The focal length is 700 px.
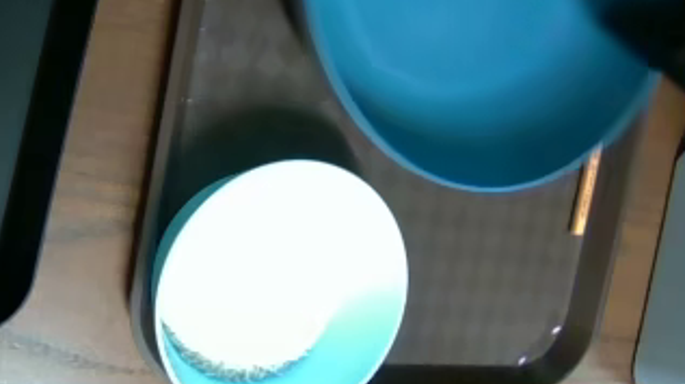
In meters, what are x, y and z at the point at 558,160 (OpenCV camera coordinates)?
(0.103, -0.015, 0.359)

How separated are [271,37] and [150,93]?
0.064 metres

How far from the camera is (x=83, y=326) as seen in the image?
0.982ft

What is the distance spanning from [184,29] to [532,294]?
0.267 m

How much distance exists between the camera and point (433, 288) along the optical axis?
0.401 meters

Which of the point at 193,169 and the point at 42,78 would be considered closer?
the point at 42,78

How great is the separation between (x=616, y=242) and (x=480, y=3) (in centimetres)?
18.4

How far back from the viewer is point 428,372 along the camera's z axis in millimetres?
410

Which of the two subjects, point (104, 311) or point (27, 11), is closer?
point (27, 11)

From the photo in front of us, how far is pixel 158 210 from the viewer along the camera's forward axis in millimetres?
303

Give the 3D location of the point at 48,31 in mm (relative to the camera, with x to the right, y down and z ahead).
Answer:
(-120, -66, 271)

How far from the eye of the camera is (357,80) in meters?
0.333

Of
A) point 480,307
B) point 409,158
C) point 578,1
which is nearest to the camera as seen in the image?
point 409,158

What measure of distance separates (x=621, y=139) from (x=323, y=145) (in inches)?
8.10

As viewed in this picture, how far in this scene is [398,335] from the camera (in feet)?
1.293

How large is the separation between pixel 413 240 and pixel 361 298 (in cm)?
6.2

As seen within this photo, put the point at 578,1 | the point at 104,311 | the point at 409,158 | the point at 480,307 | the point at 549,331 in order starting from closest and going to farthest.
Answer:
the point at 104,311 → the point at 409,158 → the point at 578,1 → the point at 480,307 → the point at 549,331

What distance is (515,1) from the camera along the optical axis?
37.9cm

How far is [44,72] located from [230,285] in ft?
0.412

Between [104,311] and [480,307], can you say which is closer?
[104,311]

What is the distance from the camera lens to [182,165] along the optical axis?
0.312 metres

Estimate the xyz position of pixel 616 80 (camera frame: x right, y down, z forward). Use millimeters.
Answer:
(135, -56, 373)

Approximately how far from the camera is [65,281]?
29.2 centimetres
